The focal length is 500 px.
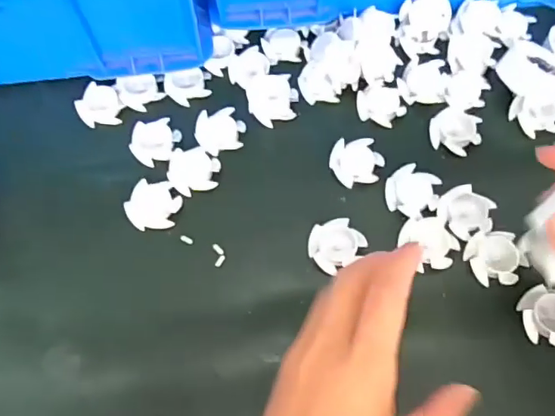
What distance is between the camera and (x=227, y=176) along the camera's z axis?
40.5cm

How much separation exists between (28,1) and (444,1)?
0.335 m

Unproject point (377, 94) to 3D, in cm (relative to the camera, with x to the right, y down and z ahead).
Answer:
(8.4, -9.5, 41.8)

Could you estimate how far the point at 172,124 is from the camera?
413mm

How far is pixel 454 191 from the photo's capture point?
0.379m

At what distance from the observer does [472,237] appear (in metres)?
0.366

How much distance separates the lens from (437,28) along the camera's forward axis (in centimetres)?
43.9

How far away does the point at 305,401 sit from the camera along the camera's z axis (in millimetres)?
223

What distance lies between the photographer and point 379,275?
0.244m

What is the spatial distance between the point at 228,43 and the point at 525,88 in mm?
257

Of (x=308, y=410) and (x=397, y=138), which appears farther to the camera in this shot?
(x=397, y=138)

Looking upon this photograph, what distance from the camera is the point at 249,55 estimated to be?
44.1 centimetres

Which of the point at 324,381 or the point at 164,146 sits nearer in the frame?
the point at 324,381

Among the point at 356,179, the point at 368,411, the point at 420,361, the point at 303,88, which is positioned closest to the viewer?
the point at 368,411

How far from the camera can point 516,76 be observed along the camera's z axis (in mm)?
411

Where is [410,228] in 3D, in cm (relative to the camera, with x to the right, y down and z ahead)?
(9.9, 1.5, 37.0)

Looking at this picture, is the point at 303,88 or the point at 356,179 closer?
the point at 356,179

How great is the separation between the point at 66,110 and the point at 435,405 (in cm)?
36.1

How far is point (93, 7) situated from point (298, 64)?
0.572ft

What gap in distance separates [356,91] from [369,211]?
0.346 ft

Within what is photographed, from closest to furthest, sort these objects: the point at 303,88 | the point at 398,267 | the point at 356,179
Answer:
the point at 398,267 → the point at 356,179 → the point at 303,88

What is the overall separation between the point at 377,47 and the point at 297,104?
8.3 cm

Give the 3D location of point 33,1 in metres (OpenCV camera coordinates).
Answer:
(-0.179, -0.151, 0.364)
